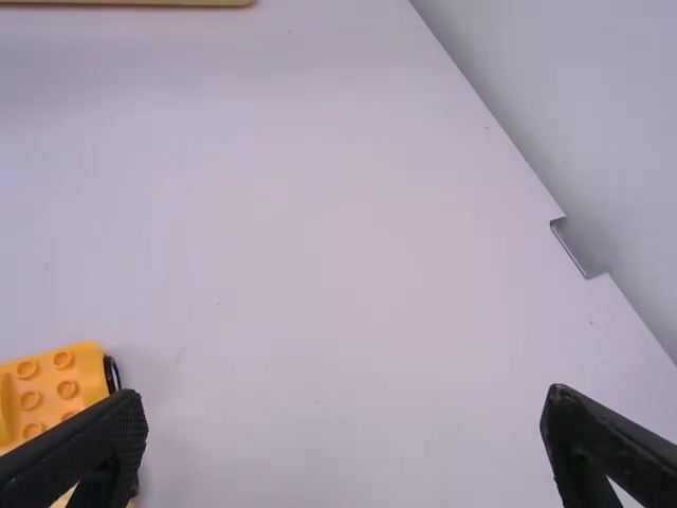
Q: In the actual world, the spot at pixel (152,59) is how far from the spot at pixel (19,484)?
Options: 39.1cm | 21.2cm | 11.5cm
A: 39.1cm
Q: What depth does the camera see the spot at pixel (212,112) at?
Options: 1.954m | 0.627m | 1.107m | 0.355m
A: 0.355m
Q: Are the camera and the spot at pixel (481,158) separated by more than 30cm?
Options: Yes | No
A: Yes
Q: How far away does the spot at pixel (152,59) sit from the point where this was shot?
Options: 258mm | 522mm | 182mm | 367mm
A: 367mm
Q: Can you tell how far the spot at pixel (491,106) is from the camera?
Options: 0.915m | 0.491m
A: 0.491m
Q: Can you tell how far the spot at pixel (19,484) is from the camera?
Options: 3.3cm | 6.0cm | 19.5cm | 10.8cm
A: 6.0cm
